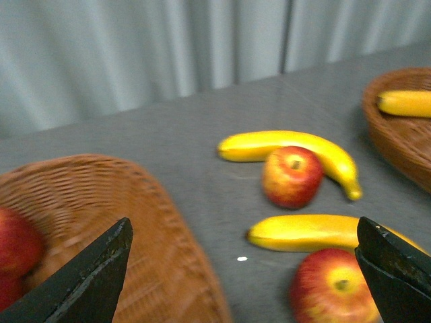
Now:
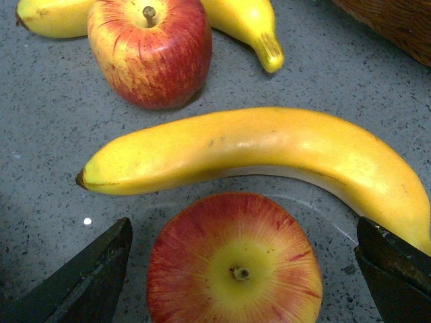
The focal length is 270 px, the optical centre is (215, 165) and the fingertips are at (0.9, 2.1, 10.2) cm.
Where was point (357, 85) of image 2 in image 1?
[408, 217]
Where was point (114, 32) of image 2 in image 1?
[281, 169]
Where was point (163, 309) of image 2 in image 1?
[309, 285]
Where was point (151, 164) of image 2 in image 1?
[289, 233]
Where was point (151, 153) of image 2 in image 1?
[289, 227]
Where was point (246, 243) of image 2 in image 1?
[346, 270]
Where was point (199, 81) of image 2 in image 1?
[313, 197]
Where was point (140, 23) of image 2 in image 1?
[292, 166]
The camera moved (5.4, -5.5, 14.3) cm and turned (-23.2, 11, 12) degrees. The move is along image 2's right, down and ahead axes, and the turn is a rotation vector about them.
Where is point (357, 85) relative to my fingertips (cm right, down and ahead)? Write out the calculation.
Match in image 1: (408, 217)
Lens distortion: small, but there's too little parallax to triangulate reliably
Estimated depth: about 19.2 cm
Right of the camera: about 10.2 cm
Down from the camera: about -5.8 cm
From the fingertips = (right, down, depth) - fingertips = (10.2, -5.8, 19.2) - (0.9, 2.1, 10.2) = (9.3, -7.9, 9.0) cm
Between the fingers? no
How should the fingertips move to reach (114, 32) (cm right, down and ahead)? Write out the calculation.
Match in image 1: (281, 169)
Lens distortion: small
Without the rotation = (281, 169) rotated by (23.2, -11, -12) degrees = (218, 46)
Disparity in x = 218 - 114 = 104 px
Pixels from centre = 218 - 215 = 3 px
Depth = (focal length * move right - pixels from centre * move ahead) / disparity = (270 * 5.4 - 3 * 14.3) / 104 = (1458 - 42.9) / 104 = 1415.1 / 104 = 13.6 cm
Right of the camera = (x - centre x) * depth / focal length = (114 - 215) * 13.6 / 270 = -5.1 cm
Down from the camera = (y - centre y) * depth / focal length = (32 - 165) * 13.6 / 270 = -6.7 cm
From the fingertips = (right, down, depth) - fingertips = (-5.1, -6.7, 13.6) - (0.9, 2.1, 10.2) = (-6.0, -8.8, 3.4) cm
Between the fingers? no
